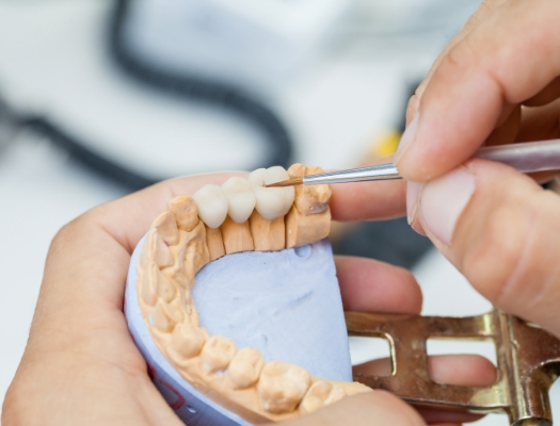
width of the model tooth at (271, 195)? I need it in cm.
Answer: 0.9 cm.
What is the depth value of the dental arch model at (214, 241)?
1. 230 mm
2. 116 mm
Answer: 1. 230 mm
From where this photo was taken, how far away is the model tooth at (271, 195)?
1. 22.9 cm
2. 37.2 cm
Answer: 1. 22.9 cm
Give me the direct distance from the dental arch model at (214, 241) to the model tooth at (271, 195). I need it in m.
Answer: 0.017 m.
